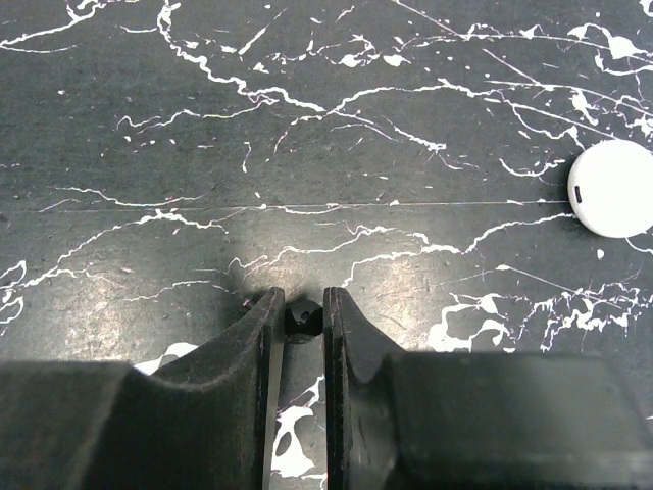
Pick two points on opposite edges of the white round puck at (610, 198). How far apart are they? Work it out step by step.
True size ≈ 4.9 cm
Edge pixels: (610, 140), (610, 237)
Size in pixels = 237 − 140 = 97 px
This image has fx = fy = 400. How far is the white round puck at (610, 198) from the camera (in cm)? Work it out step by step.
Distance from the camera = focal length × true size / size in pixels = 400 × 4.9 / 97 = 20.2 cm
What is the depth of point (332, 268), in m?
0.173
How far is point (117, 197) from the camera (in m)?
0.155
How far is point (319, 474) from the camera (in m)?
0.163
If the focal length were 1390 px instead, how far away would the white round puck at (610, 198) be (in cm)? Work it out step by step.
Distance from the camera = focal length × true size / size in pixels = 1390 × 4.9 / 97 = 70.2 cm
